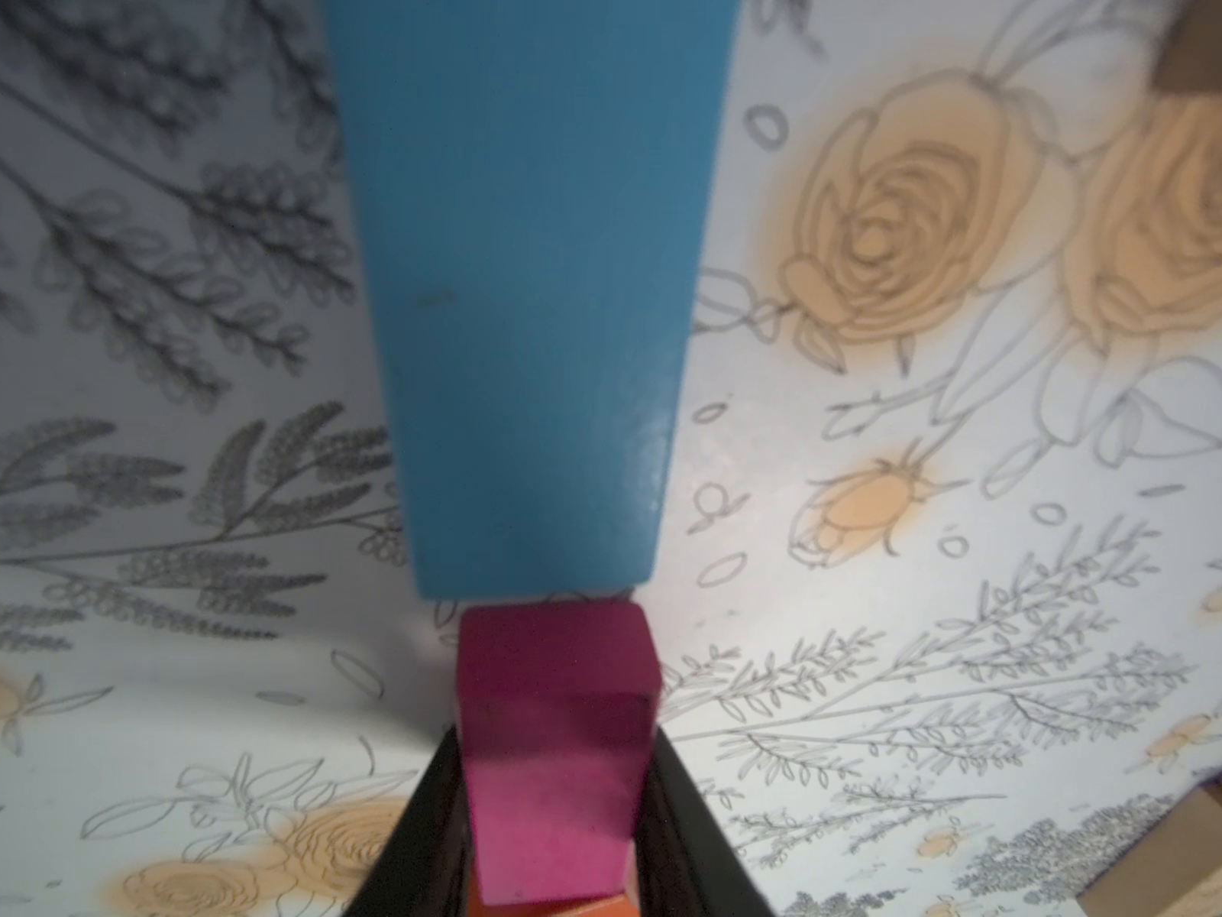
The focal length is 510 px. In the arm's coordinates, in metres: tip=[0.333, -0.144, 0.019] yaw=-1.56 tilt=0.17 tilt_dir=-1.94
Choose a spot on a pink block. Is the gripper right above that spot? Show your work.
Pink block: at (536, 823)
Going straight down, the gripper lands at: (547, 746)
Gap right in the picture ≈ -0.003 m
Gap up in the picture ≈ 0.002 m
Picture right, in the arm's axes = (cos(yaw), sin(yaw)) = (cos(-1.56), sin(-1.56)) = (0.011, -1.000)
Picture up, in the arm's axes = (-sin(yaw), cos(yaw)) = (1.000, 0.011)
Move = gap right × picture right + gap up × picture up = -0.003 × (0.011, -1.000) + 0.002 × (1.000, 0.011) = (0.002, 0.003) m
Target = tip + move = (0.333, -0.144) + (0.002, 0.003) = (0.335, -0.141) m
Distance to move = √(0.002² + 0.003²) = 0.004 m
Lined up (within 0.02 m)? 0.004 < 0.02, so yes
